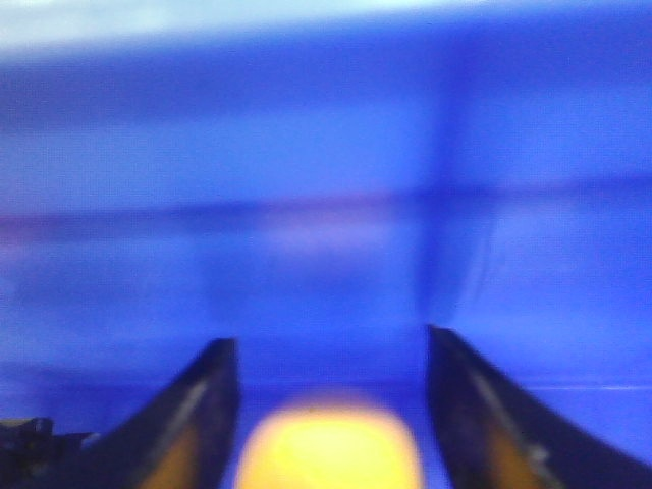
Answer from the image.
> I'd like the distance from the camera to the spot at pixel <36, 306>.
About 5.4 inches from the camera.
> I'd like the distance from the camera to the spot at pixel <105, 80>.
About 3.0 inches from the camera.
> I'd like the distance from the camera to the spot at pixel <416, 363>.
About 4.7 inches from the camera.
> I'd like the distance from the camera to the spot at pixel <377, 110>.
About 2.7 inches from the camera.
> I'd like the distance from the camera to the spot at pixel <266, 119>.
About 2.8 inches from the camera.
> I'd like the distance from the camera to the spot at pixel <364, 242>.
About 4.3 inches from the camera.
